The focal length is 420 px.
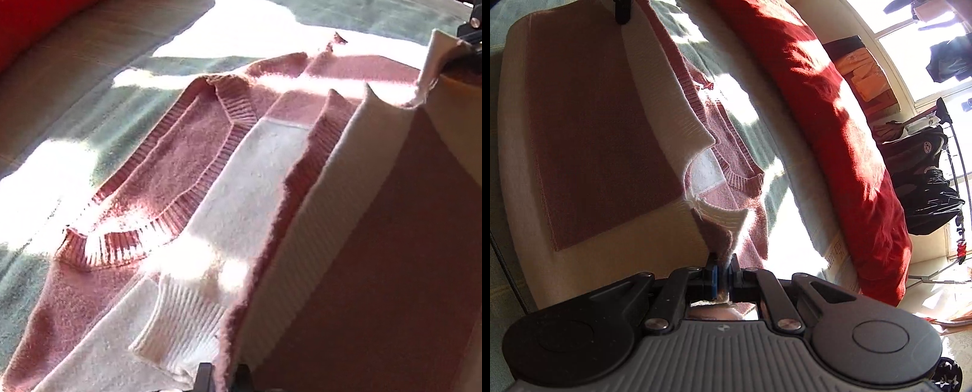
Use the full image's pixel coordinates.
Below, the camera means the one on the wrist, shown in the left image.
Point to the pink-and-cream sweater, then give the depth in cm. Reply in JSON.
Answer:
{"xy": [403, 256], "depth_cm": 23.0}

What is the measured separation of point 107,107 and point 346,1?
35.4cm

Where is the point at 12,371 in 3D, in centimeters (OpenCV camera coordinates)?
(-15.1, 10.9, 22.5)

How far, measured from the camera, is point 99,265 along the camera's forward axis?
27.3 centimetres

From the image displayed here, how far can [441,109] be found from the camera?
0.264 m

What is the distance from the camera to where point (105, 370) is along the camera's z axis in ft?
0.736

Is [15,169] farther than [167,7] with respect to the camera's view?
No

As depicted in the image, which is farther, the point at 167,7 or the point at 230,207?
the point at 167,7

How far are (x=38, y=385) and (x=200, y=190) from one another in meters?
0.176

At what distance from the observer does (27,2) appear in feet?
1.447

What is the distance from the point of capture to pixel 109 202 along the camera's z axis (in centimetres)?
30.6

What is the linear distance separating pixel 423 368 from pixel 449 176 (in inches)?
5.11

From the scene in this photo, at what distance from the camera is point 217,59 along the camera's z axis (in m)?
0.426

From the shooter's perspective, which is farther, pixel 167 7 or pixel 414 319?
pixel 167 7

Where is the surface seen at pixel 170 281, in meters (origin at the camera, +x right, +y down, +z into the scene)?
(-0.044, 0.053, 0.254)

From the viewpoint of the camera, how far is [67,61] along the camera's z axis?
448 millimetres

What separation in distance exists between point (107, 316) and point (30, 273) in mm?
86

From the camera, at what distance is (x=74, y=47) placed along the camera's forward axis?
0.467 m
